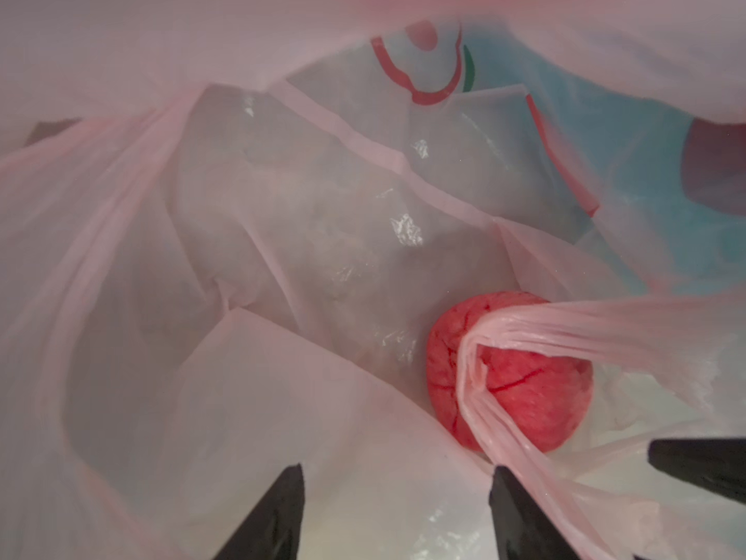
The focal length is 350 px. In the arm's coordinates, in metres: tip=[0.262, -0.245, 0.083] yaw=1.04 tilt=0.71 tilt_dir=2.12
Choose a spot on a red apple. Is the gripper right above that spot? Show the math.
Red apple: at (529, 396)
Spot straight below the gripper: (342, 421)
Offset right in the picture ~ 0.059 m
Offset up in the picture ~ 0.015 m
Picture right, in the arm's axes = (cos(yaw), sin(yaw)) = (cos(1.04), sin(1.04)) = (0.506, 0.862)
Picture up, in the arm's axes = (-sin(yaw), cos(yaw)) = (-0.862, 0.506)
Move = offset right * picture right + offset up * picture up = 0.059 * (0.506, 0.862) + 0.015 * (-0.862, 0.506) = (0.017, 0.058) m
Goal = tip + move = (0.262, -0.245) + (0.017, 0.058) = (0.279, -0.187) m
Distance to move = sqrt(0.017**2 + 0.058**2) = 0.060 m
Lined up (within 0.02 m)? 0.060 >= 0.02, so no
